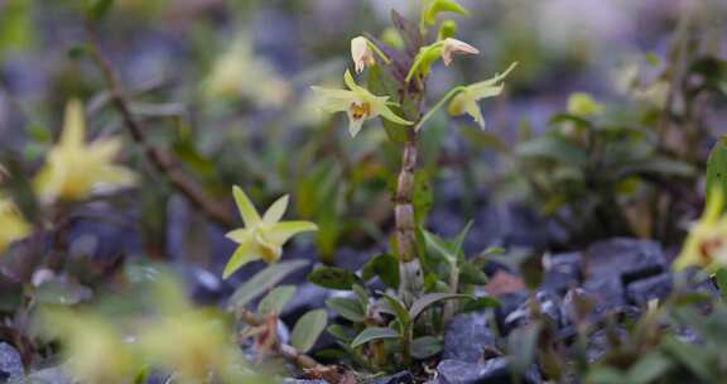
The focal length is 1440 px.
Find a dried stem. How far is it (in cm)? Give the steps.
Pixel: (149, 149)
Opposite edges: (86, 25), (222, 225)
Size in the image = √((222 − 86)² + (225 − 25)²) = 242 px
Real size ≈ 8.5 cm
Distance = focal length × real size / size in the image = 1440 × 8.5 / 242 = 50.6 cm
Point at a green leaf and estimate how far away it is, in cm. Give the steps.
Pixel: (264, 282)
Opposite edges: (230, 303), (306, 260)
Size in the image = √((306 − 230)² + (303 − 260)²) = 87 px
Real size ≈ 2.5 cm
Distance = focal length × real size / size in the image = 1440 × 2.5 / 87 = 41.4 cm
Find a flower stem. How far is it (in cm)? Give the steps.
Pixel: (408, 222)
Opposite edges: (408, 132), (409, 301)
Size in the image = √((409 − 408)² + (301 − 132)²) = 169 px
Real size ≈ 4.6 cm
Distance = focal length × real size / size in the image = 1440 × 4.6 / 169 = 39.2 cm
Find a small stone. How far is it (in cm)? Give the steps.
Pixel: (625, 259)
Opposite edges: (586, 259), (665, 259)
Size in the image = 665 − 586 = 79 px
Real size ≈ 2.6 cm
Distance = focal length × real size / size in the image = 1440 × 2.6 / 79 = 47.4 cm
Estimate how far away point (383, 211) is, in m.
0.52
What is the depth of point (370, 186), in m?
0.54
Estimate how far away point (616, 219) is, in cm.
49.5
